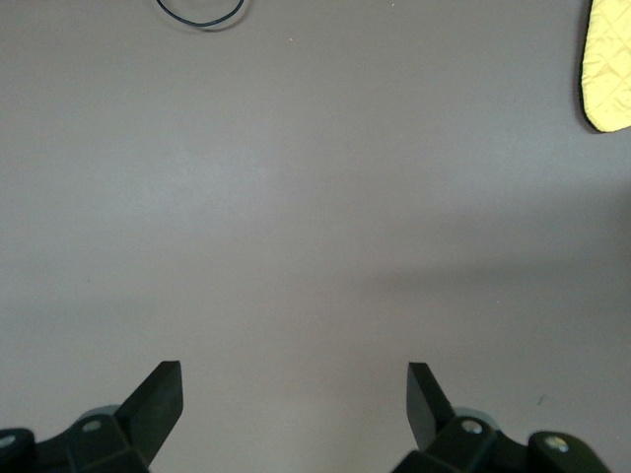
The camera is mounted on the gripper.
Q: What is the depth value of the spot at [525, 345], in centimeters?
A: 60
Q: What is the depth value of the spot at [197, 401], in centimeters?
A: 62
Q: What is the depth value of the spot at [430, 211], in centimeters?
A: 58
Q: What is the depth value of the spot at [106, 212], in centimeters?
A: 59
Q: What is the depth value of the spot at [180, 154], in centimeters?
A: 58
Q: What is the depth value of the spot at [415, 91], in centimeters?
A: 56
